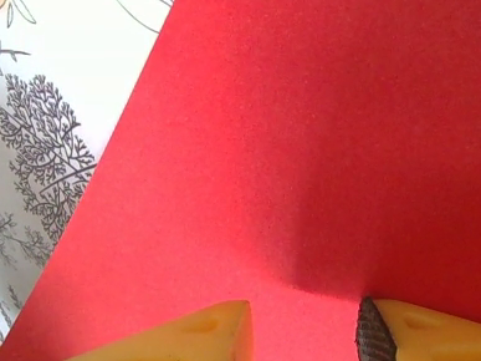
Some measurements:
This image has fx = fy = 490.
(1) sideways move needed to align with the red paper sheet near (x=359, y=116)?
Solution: right: 7 mm
